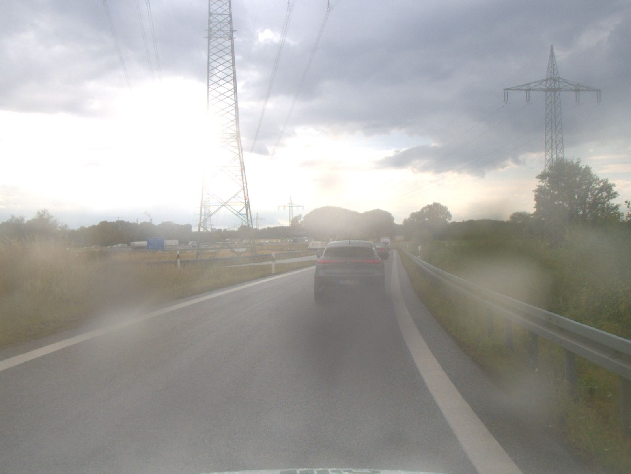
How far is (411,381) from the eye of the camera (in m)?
7.02

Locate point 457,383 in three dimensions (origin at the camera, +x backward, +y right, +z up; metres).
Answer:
(-7.00, 1.55, -1.52)

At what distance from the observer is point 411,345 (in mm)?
9269

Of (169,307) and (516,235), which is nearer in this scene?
(169,307)

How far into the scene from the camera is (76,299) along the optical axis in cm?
1839

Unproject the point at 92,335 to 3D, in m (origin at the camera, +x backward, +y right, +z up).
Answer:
(-9.91, -3.51, -1.48)

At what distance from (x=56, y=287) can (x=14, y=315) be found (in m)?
4.08

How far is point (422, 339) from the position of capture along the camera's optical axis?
10.0 m

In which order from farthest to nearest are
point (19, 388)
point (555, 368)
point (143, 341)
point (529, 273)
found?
1. point (529, 273)
2. point (143, 341)
3. point (555, 368)
4. point (19, 388)

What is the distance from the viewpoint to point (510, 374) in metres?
7.35

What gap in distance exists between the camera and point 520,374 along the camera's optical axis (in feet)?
24.1

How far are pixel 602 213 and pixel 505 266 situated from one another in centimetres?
424

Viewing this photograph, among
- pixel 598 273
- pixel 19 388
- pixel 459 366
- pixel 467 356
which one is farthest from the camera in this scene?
pixel 598 273

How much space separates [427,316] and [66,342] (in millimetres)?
6937

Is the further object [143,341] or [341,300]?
[341,300]

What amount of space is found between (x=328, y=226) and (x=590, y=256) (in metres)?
6.57

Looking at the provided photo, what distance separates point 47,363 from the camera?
7575mm

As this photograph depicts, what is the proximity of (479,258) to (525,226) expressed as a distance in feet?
6.69

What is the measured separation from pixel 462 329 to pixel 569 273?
516cm

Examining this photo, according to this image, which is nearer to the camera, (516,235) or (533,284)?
(533,284)

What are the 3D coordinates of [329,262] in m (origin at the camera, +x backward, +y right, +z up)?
(-14.85, 0.33, -0.57)

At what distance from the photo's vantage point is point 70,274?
19918 millimetres

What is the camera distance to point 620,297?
10906 mm
